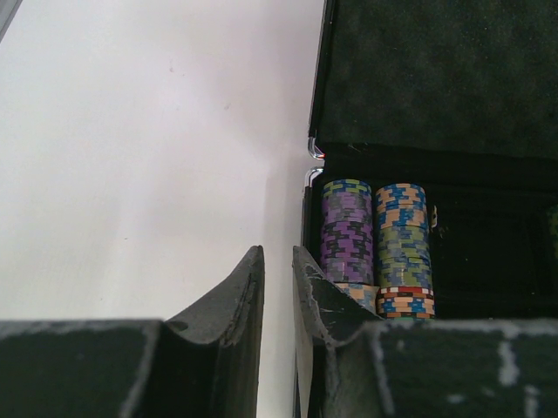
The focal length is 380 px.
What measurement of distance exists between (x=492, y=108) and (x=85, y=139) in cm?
34.5

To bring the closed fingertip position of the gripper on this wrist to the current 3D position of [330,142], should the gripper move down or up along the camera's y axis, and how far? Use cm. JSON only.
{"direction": "up", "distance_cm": 7.2}

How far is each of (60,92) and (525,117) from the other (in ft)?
1.34

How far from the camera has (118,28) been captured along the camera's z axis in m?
0.39

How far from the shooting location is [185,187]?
32.9cm

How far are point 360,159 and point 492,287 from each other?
0.15 meters

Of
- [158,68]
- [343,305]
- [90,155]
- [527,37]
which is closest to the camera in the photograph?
[343,305]

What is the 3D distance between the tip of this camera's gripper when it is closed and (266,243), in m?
0.17

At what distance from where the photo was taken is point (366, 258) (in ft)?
0.88

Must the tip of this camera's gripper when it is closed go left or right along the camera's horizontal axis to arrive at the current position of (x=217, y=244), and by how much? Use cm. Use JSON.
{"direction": "left", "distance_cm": 5.1}

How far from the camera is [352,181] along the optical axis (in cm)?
28.5

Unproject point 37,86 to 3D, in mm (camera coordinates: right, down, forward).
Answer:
(-233, -118, 360)

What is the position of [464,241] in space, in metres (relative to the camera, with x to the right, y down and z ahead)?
(0.157, 0.028, 0.314)

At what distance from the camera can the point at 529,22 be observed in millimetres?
244

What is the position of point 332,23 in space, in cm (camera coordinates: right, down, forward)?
(3.6, -12.3, 24.8)

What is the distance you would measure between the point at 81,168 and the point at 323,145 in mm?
212

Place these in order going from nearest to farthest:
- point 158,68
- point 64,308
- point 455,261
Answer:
point 64,308 → point 455,261 → point 158,68

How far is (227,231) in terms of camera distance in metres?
0.32

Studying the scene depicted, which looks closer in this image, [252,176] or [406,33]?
[406,33]

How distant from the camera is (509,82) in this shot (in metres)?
0.27

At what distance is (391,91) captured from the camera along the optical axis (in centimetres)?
27.7

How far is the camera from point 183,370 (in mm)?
41

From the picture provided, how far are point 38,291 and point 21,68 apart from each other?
0.23 meters

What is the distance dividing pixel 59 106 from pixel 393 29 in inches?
11.95

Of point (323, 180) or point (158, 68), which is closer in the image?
point (323, 180)

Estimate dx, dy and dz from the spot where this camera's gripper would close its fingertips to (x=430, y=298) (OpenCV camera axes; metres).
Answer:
(0.106, 0.044, 0.110)

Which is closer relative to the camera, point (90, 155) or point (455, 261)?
point (455, 261)
